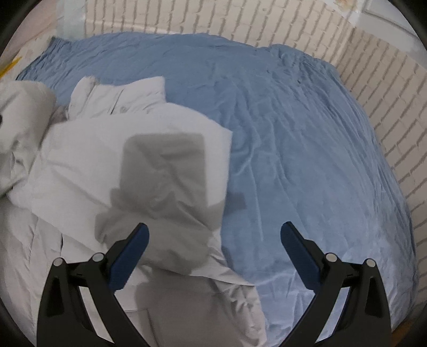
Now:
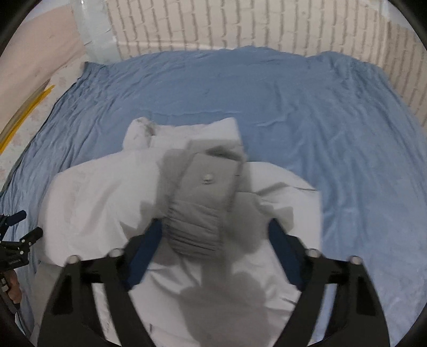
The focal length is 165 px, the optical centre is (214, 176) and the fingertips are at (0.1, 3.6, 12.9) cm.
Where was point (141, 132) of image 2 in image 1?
[87, 86]
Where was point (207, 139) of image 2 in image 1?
[135, 89]
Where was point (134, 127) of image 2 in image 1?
[82, 82]
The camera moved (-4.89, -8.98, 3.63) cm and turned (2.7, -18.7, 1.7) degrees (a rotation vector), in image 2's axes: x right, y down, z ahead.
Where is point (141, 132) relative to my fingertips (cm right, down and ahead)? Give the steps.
Match in image 1: (87, 86)
Lens distortion: too large to triangulate
Depth by eye ≈ 24.7 cm
Right of the camera ≈ -12.0 cm
Down from the camera ≈ -7.3 cm
From the fingertips = (right, down, depth) - fingertips = (-12.0, -7.3, 24.7) - (0.1, 3.6, 12.9) = (-12.1, -10.9, 11.8) cm
Between the fingers? no
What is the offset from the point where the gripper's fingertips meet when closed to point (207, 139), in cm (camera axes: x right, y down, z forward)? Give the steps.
Match in image 1: (135, 89)
Lens distortion: too large to triangulate
Depth by eye ≈ 24.8 cm
Right of the camera = (x - centre x) · depth / focal length = (207 - 214) · 24.8 / 165 = -1.1 cm
Down from the camera = (y - centre y) · depth / focal length = (139 - 176) · 24.8 / 165 = -5.6 cm
From the fingertips = (right, down, depth) - fingertips = (-1.1, -5.6, 24.8) - (0.1, 3.6, 12.9) = (-1.2, -9.2, 11.9) cm
Between the fingers? no
